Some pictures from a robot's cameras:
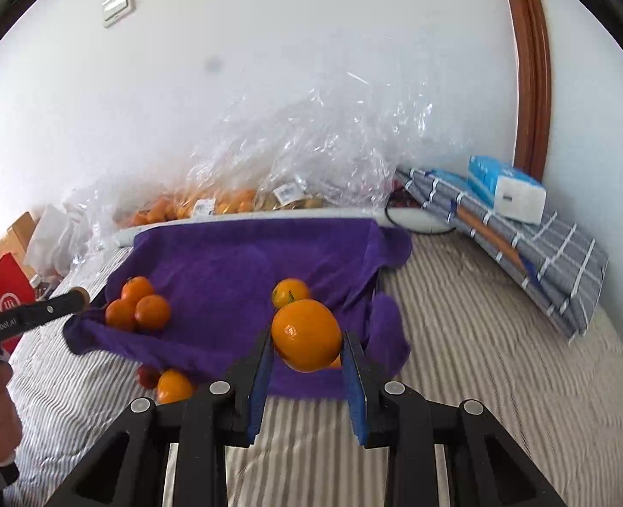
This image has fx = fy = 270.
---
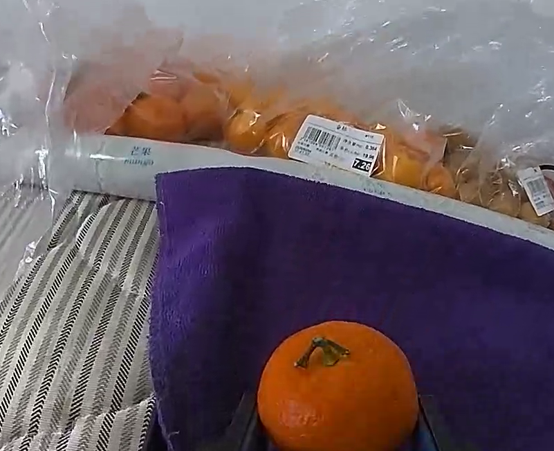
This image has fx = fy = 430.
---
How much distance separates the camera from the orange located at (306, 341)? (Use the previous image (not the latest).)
approximately 4 inches
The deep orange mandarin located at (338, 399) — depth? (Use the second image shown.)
approximately 4 inches
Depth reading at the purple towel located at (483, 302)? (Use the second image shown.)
approximately 8 inches
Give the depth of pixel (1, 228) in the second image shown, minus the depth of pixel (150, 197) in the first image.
-10 inches
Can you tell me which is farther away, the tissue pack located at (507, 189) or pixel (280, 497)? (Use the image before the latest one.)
the tissue pack located at (507, 189)
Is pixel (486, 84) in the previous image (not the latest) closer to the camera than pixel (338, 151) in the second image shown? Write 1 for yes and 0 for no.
0
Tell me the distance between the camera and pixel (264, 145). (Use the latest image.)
approximately 11 inches
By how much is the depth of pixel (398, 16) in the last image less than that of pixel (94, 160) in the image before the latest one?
7 inches
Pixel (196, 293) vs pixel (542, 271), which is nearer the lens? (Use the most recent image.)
pixel (196, 293)
